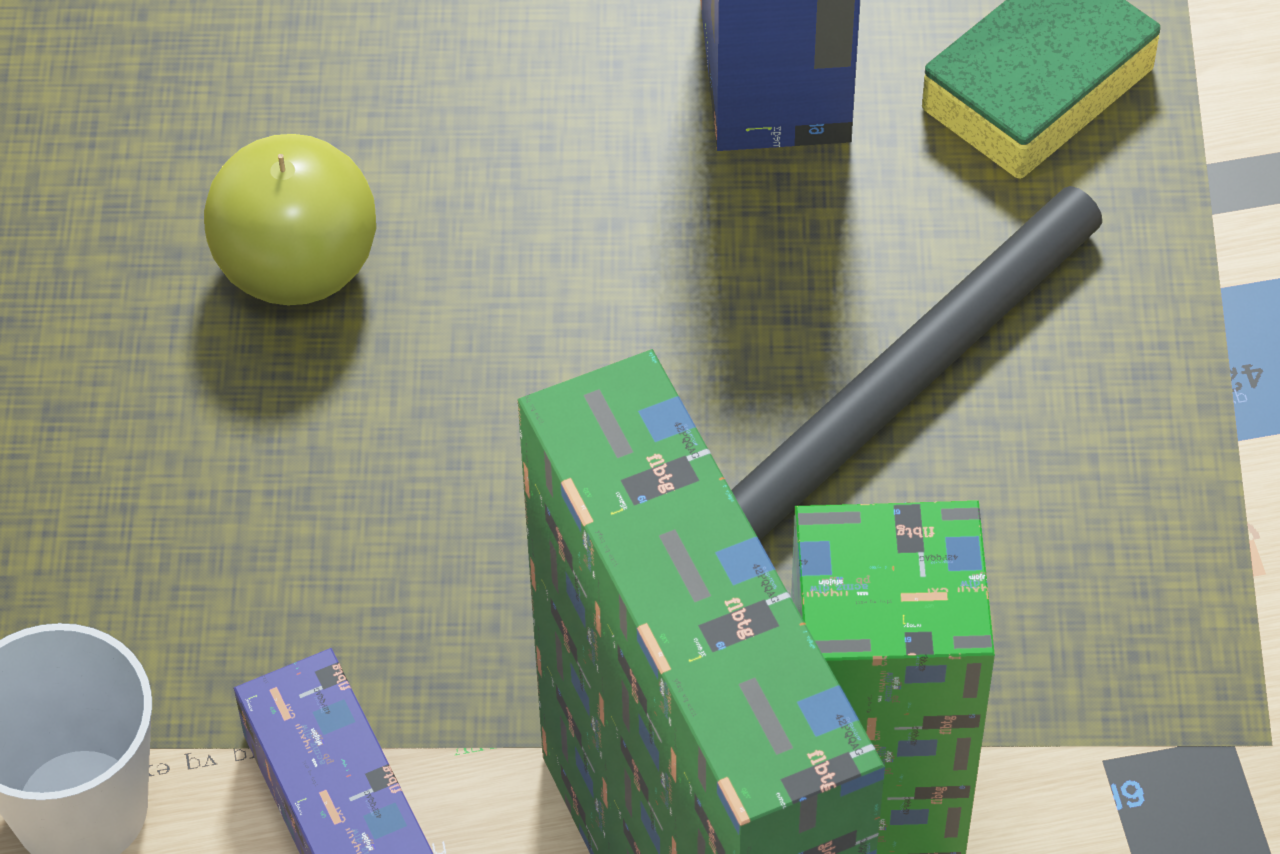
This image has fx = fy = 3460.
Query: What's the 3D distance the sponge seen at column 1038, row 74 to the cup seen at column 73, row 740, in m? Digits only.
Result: 0.55
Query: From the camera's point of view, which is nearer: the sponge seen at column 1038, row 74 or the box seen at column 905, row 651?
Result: box
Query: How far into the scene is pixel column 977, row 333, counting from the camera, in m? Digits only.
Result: 1.58
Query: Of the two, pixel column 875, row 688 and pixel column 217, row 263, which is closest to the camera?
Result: pixel column 875, row 688
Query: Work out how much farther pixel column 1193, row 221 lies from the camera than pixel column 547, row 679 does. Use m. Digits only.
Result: 0.24
